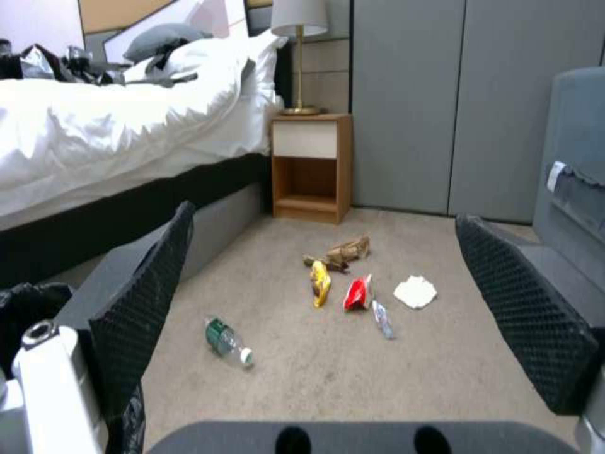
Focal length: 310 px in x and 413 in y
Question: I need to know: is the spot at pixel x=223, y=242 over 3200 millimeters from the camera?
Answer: Nope

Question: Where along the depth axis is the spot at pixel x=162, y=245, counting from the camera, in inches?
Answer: That's 3.8 inches.

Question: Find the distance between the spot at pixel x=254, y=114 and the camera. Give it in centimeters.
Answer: Around 146.9 centimeters.

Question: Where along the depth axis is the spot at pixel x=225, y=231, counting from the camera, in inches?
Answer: Estimated at 54.7 inches.

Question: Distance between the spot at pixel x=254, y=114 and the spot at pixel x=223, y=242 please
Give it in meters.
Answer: Straight line: 0.479 meters.

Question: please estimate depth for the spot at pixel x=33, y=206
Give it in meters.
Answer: I'd estimate 0.709 meters.

